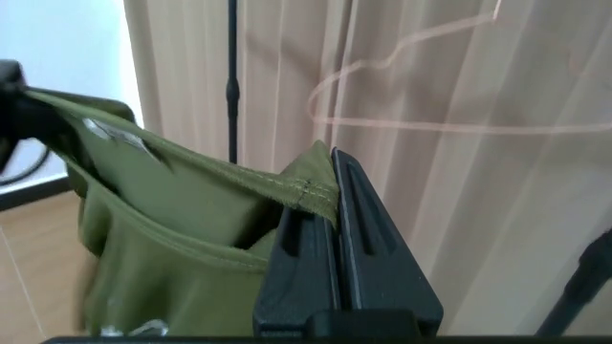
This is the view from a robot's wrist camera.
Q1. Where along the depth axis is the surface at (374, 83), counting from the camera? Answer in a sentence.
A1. The depth is 74.5 centimeters.

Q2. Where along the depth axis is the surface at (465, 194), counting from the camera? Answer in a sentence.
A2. The depth is 72.0 centimeters.

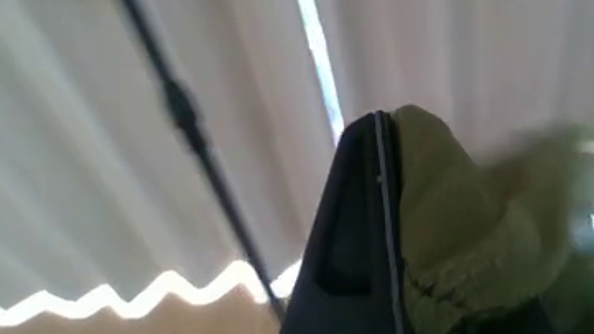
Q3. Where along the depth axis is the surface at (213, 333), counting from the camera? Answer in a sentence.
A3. The depth is 132.9 centimeters.

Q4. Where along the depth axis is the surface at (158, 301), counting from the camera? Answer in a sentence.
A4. The depth is 142.1 centimeters.

